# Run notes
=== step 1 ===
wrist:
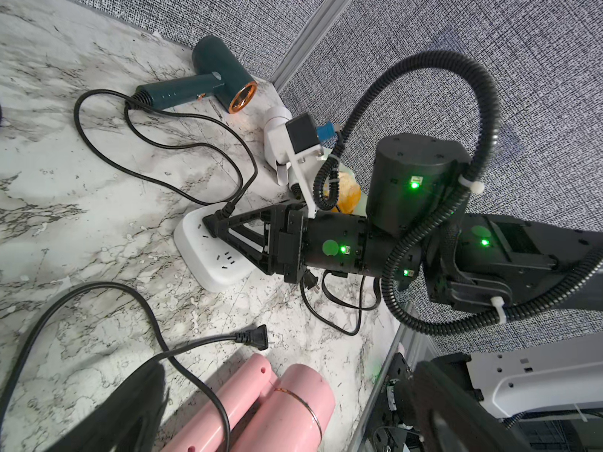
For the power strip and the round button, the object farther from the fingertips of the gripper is the power strip.
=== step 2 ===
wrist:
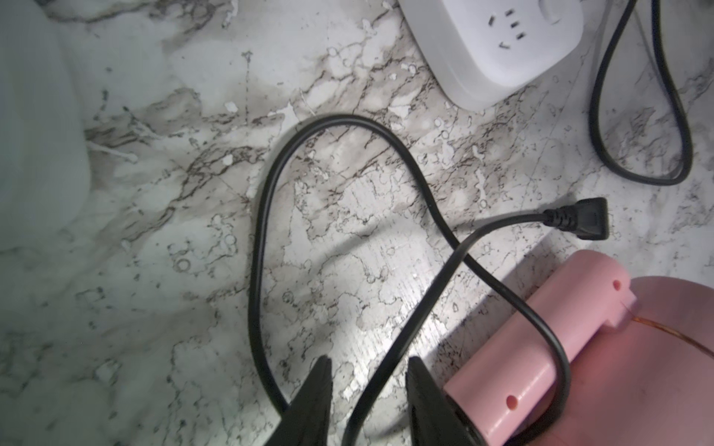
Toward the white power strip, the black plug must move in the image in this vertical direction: up.
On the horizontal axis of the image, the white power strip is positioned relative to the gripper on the right.
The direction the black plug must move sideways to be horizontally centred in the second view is left.
